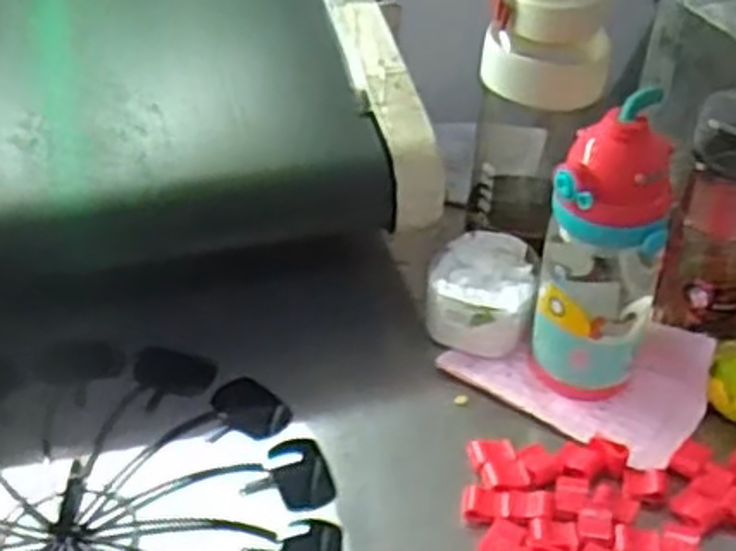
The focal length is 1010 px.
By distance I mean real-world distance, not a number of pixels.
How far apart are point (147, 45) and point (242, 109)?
0.104 meters

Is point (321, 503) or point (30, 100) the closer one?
point (321, 503)

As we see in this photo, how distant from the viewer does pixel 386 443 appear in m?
0.677

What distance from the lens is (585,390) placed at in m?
0.717

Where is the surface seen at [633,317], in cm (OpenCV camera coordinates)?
(17.4, 2.8, 66.9)

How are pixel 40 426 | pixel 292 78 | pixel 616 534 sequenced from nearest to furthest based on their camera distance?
1. pixel 616 534
2. pixel 40 426
3. pixel 292 78

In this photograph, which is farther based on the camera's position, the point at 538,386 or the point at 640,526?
the point at 538,386

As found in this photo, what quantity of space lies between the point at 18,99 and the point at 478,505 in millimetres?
434

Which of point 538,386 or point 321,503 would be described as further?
point 538,386

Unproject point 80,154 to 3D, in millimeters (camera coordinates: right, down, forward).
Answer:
(-201, -85, 704)

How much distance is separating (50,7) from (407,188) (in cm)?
32.9

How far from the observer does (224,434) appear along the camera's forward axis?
0.694 metres

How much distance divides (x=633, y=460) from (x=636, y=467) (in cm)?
1.4

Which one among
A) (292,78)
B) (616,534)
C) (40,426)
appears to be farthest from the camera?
(292,78)

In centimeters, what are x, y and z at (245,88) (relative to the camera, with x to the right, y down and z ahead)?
(-9.3, -14.2, 76.4)

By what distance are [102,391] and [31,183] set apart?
154mm

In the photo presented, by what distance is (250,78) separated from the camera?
2.531 ft

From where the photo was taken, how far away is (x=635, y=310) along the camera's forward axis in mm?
670

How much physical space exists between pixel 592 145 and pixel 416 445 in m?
0.226

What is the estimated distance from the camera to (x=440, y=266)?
2.452 ft

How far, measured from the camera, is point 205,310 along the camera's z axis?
796 millimetres

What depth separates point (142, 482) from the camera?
66.0 cm

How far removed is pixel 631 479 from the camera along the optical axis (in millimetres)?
646
